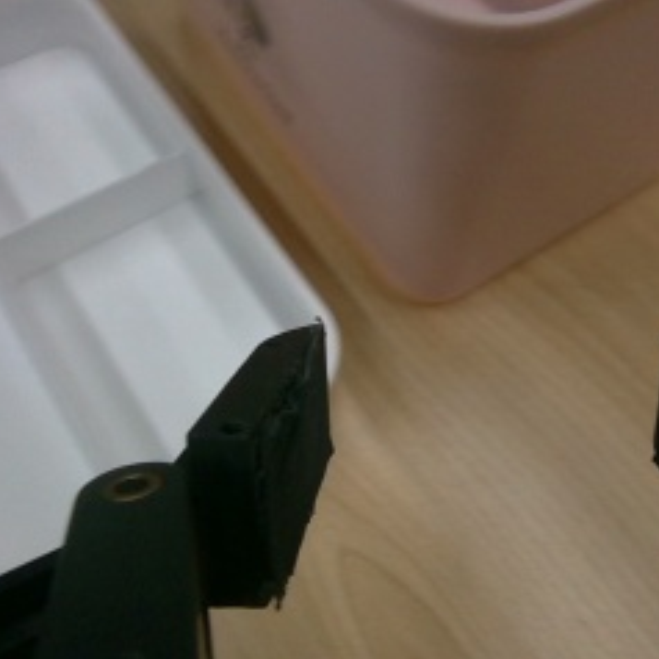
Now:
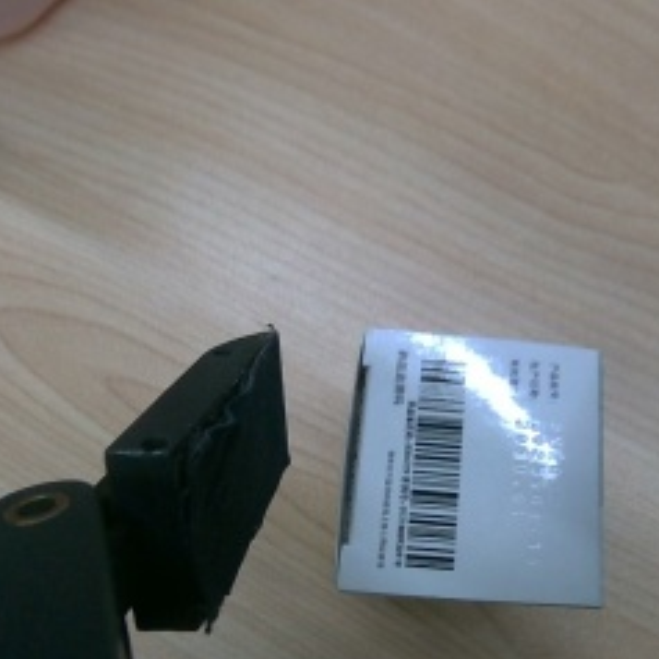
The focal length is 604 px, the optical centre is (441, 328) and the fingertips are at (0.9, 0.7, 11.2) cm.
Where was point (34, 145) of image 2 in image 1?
[420, 405]
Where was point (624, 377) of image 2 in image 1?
out of view
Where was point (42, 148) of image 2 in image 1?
[426, 411]
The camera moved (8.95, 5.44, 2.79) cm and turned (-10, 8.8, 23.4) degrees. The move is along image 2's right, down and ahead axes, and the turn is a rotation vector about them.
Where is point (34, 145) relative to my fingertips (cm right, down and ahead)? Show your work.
In image 1: (420, 405)
Lens distortion: small
Corrected for the turn = (420, 405) rotated by (10, -8.8, -23.4) degrees = (340, 323)
Shift in x = 340 - 34 = 306 px
Pixels from centre = 340 - 441 = -101 px
Depth = (focal length * move right - pixels from centre * move ahead) / shift = (604 * 8.95 - (-101) * 2.79) / 306 = (5405.8 - (-281.79)) / 306 = 5687.59 / 306 = 18.6 cm
Right of the camera: about -12.7 cm
Down from the camera: about -5.7 cm
From the fingertips = (right, down, depth) - fingertips = (-12.7, -5.7, 18.6) - (0.9, 0.7, 11.2) = (-13.6, -6.4, 7.4) cm
Is that point where the fingertips would close? no
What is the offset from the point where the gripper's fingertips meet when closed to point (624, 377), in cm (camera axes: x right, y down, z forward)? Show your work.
In image 1: out of view, so can't triangulate
Depth by eye: about 17.7 cm
Right of the camera = (x - centre x) * depth / focal length = (624 - 441) * 17.7 / 604 = 5.4 cm
Down from the camera = (y - centre y) * depth / focal length = (377 - 328) * 17.7 / 604 = 1.4 cm
From the fingertips = (right, down, depth) - fingertips = (5.4, 1.4, 17.7) - (0.9, 0.7, 11.2) = (4.5, 0.7, 6.5) cm
Is that point where the fingertips would close? no
